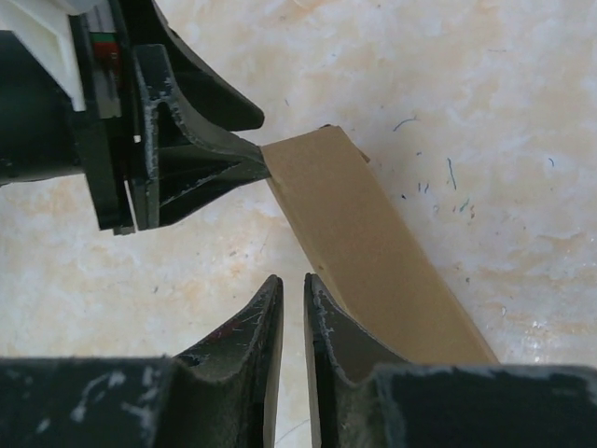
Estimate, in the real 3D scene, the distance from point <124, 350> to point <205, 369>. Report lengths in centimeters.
34.7cm.
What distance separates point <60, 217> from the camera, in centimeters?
42.2cm.
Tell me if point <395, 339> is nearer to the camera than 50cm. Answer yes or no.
Yes.
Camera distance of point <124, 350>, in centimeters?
37.0cm.
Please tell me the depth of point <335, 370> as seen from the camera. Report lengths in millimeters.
66mm.
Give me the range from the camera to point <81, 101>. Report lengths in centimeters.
12.8cm.
